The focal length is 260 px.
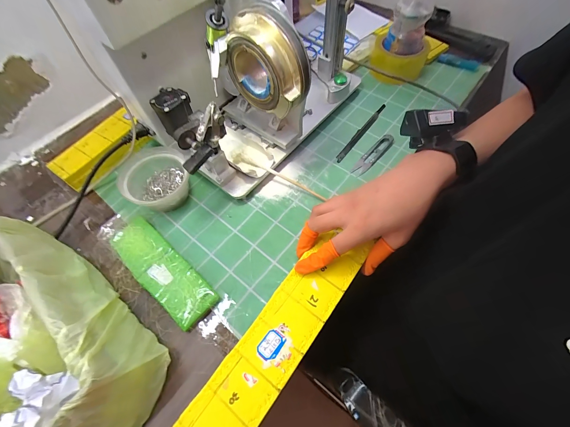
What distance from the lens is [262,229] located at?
38.3cm

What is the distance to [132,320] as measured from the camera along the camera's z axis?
1.016ft

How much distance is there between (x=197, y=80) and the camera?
445mm

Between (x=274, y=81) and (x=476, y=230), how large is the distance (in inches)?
10.80

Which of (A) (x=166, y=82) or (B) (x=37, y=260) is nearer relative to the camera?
(B) (x=37, y=260)

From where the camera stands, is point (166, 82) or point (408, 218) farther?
point (166, 82)

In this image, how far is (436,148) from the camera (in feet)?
1.007

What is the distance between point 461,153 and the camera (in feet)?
0.975

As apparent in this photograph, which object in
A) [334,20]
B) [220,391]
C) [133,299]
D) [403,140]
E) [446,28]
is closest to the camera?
[220,391]

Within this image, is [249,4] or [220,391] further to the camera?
[249,4]

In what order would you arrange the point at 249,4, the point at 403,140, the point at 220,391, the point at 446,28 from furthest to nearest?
the point at 446,28
the point at 403,140
the point at 249,4
the point at 220,391

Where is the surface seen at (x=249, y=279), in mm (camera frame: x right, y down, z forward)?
(-46, 87, 349)

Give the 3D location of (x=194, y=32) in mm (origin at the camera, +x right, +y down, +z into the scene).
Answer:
(-124, -246, 359)

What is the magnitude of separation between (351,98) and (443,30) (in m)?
0.308

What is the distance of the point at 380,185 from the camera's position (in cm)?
30.5

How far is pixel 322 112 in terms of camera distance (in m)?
0.469

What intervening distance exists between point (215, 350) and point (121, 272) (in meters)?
0.175

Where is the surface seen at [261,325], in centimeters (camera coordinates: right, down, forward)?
(-2.7, 12.7, 29.7)

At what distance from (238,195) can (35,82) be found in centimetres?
40.7

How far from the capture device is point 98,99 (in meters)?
0.520

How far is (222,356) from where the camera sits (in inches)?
12.01

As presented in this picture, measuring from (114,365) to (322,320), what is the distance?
0.207 meters

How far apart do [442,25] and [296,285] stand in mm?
659
